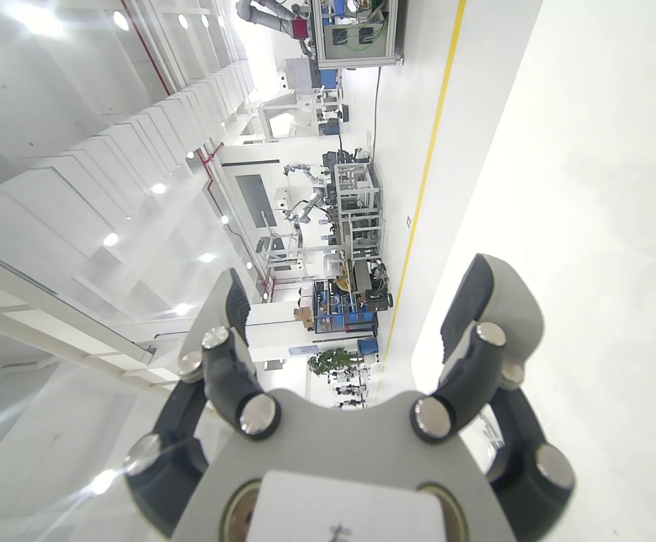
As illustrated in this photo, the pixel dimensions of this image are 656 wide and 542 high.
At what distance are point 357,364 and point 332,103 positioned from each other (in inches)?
279.16

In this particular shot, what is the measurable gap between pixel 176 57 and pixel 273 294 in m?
6.02

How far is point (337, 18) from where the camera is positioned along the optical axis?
2342 mm

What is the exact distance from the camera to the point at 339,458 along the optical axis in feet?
0.17

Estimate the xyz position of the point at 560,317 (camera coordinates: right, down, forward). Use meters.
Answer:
(0.221, 0.066, 0.237)

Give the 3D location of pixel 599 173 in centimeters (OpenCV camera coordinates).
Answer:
(21.0, -6.7, 19.0)

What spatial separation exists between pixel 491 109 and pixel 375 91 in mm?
3040

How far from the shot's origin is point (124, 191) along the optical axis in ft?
12.94

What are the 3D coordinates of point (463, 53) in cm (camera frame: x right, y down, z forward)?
(74.9, -129.7, 147.7)

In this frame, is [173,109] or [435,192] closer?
[435,192]

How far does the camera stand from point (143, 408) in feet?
15.09

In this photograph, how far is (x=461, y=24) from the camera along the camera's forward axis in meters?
1.46

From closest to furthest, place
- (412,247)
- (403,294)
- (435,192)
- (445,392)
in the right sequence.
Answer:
(445,392)
(435,192)
(412,247)
(403,294)

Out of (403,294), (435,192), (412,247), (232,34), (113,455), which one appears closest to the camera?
(435,192)

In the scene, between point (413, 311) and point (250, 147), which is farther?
point (250, 147)

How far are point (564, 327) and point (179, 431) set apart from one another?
31.9 cm

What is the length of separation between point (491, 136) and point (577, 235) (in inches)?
55.30

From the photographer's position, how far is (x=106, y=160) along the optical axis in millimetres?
3621

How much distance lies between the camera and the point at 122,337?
4124mm

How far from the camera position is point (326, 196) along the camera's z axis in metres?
4.32

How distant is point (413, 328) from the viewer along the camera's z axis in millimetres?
3023

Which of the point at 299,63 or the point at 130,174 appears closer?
the point at 130,174

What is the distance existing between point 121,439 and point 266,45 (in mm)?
8833
